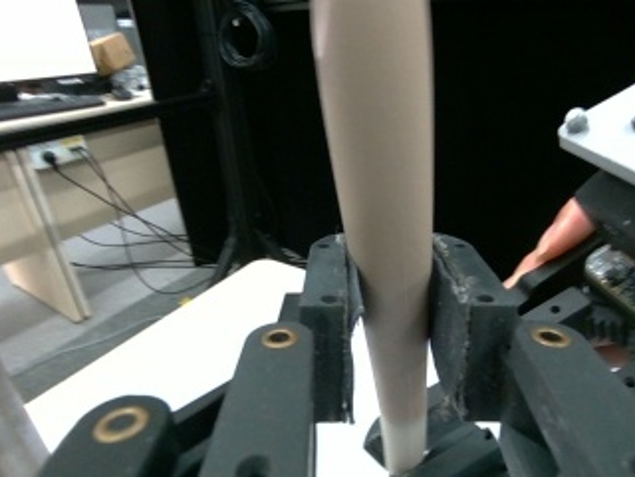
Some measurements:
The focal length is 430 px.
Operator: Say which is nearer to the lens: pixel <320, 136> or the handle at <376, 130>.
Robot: the handle at <376, 130>
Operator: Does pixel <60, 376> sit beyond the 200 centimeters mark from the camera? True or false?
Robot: false
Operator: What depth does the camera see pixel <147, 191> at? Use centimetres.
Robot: around 165 centimeters
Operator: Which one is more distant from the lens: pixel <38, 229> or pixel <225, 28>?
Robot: pixel <38, 229>
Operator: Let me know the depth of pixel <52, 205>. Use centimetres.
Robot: around 141 centimeters
